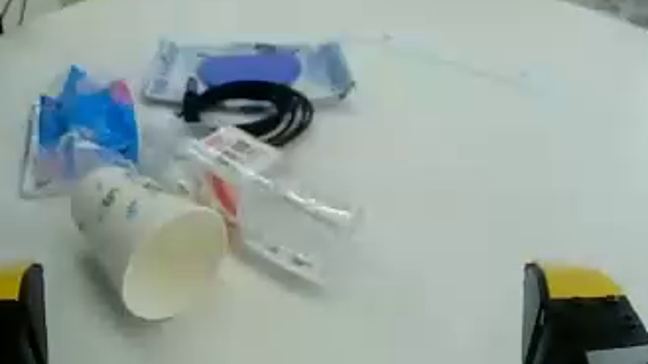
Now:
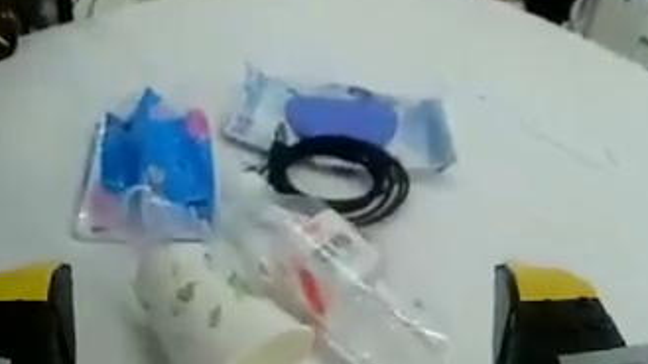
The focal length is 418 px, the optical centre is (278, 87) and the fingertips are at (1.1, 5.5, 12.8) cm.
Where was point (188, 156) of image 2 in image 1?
[114, 118]
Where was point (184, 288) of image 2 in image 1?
[106, 195]
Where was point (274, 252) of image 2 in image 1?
[190, 172]
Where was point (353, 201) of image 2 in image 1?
[258, 125]
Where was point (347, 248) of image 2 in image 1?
[247, 152]
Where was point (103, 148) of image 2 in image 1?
[40, 123]
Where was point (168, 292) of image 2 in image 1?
[94, 203]
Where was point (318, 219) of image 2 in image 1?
[219, 133]
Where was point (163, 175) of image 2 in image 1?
[92, 132]
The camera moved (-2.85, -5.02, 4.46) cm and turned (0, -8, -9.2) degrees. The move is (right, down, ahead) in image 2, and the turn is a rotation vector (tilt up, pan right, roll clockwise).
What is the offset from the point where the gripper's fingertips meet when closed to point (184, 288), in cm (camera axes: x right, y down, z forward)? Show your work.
Same point in image 1: (106, 195)
Lens distortion: too large to triangulate
Estimated depth ≈ 18.2 cm
Right of the camera ≈ -4.5 cm
Down from the camera ≈ 9.7 cm
From the fingertips = (right, down, depth) - fingertips = (-4.5, 9.7, 18.2) - (1.1, 5.5, 12.8) = (-5.6, 4.2, 5.4) cm
Is that point where the fingertips would close? no
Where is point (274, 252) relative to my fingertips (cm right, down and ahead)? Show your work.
Same point in image 1: (190, 172)
Lens distortion: too large to triangulate
Estimated depth ≈ 23.3 cm
Right of the camera ≈ -0.2 cm
Down from the camera ≈ 9.8 cm
From the fingertips = (right, down, depth) - fingertips = (-0.2, 9.8, 23.3) - (1.1, 5.5, 12.8) = (-1.3, 4.3, 10.5) cm
Is that point where the fingertips would close? no
